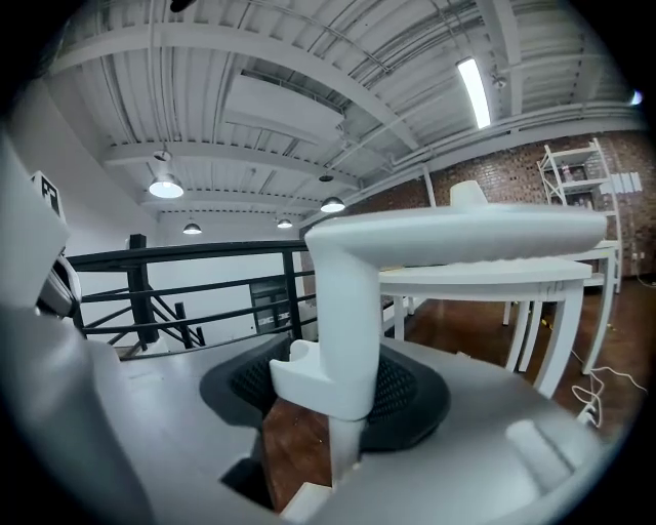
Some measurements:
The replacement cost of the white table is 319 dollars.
**Question:** Going by depth from the camera, is the spot at x=428, y=189 the nearer one relative to the spot at x=219, y=149?
**Answer:** Nope

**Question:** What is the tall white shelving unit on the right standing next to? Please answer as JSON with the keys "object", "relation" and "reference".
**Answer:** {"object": "white shelving unit", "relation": "next to", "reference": "brick wall"}

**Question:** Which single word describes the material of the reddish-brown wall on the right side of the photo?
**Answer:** Brick

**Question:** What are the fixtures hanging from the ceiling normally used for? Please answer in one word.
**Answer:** Lighting

**Question:** Which of the black railing @ x=195, y=272 or the spot at x=262, y=161 is the shorter distance from the camera?
**Answer:** spot at x=262, y=161

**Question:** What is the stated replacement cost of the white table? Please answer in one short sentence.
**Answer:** The replacement cost of the white table is 319 dollars.

